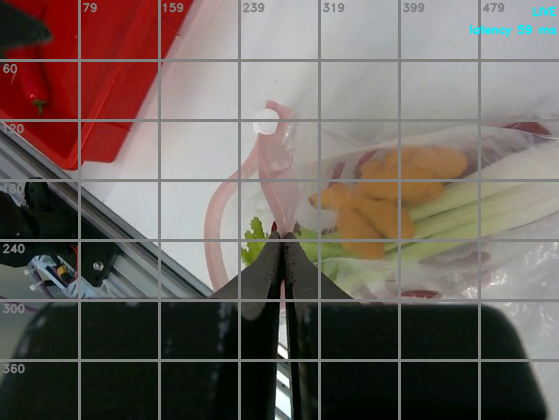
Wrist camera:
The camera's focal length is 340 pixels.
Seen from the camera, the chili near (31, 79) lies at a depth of 51.9 cm.
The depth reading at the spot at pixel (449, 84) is 36.2 cm.
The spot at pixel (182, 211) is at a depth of 46.1 cm.
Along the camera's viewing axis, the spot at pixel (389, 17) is 38.7 cm out.
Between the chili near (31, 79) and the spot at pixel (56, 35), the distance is 8.5 cm.
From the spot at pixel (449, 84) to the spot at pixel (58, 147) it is 47.2 cm.
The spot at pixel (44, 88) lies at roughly 52.8 cm from the camera.
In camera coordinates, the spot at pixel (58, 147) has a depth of 42.9 cm.
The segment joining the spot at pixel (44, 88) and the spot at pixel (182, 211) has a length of 30.5 cm.
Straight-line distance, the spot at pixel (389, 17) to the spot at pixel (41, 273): 60.1 cm.
